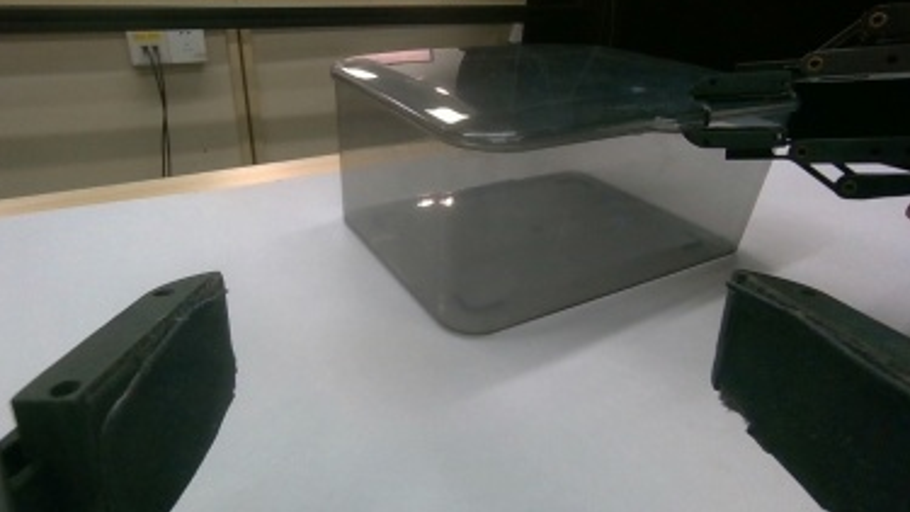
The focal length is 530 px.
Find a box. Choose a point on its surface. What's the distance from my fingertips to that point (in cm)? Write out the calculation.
Where the fingertips would meet: pixel (463, 295), depth ~ 11.4 cm
Box: pixel (532, 192), depth ~ 22.8 cm
Forward = object depth - fingertip depth = 22.8 - 11.4 = 11.4 cm
Right of the fingertips ~ 4.0 cm
Down from the fingertips ~ -3.7 cm
Distance = sqrt(forward**2 + right**2 + down**2) = sqrt(11.4**2 + 4.0**2 + (-3.7)**2) = 12.6 cm
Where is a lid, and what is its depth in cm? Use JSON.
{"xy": [501, 95], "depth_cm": 25.2}
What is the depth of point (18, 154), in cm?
122.0
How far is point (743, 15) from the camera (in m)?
1.22
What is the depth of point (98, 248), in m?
0.32
